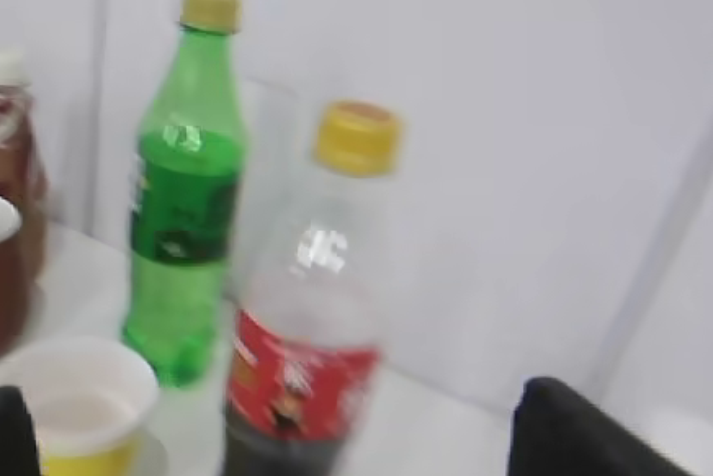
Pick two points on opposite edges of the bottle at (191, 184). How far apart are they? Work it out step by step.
True span ≈ 5.4 cm
Endpoints: (135, 178), (236, 190)
Apparent span = √((236 - 135)² + (190 - 178)²) = 102 px
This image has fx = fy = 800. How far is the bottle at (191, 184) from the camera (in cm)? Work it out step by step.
Depth = focal length × true span / apparent span = 800 × 5.4 / 102 = 42.4 cm
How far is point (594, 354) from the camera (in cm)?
47.1
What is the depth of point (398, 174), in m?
0.49
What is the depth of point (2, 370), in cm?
36.5
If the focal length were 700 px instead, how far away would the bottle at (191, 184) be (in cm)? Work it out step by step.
Depth = focal length × true span / apparent span = 700 × 5.4 / 102 = 37.1 cm
